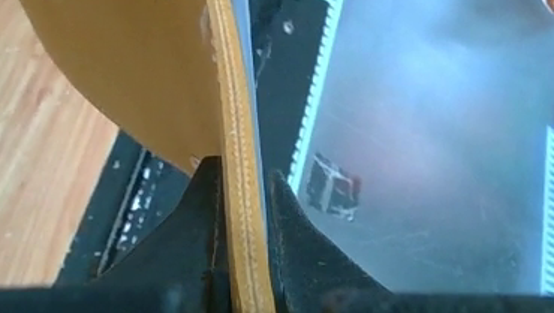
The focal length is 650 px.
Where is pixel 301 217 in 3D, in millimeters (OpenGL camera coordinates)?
(4, -10, -110)

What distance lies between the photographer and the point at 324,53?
587mm

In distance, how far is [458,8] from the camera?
74.0 centimetres

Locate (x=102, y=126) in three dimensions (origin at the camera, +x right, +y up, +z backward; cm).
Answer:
(-12.1, 2.1, -44.4)

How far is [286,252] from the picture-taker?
94 mm

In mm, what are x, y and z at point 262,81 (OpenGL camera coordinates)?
(-12, 63, -535)

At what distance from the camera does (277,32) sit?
557 mm

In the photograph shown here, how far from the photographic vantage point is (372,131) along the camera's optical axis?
606 millimetres

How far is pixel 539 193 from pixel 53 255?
0.56 m

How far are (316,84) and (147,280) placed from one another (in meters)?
0.50

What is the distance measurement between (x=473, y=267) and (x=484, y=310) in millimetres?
653

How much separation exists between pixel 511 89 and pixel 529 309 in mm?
784

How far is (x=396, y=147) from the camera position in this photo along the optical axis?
0.62 metres

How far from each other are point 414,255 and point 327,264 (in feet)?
1.75

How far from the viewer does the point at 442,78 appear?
0.69 metres

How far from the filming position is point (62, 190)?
418 millimetres

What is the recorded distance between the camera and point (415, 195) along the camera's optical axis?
2.051 ft
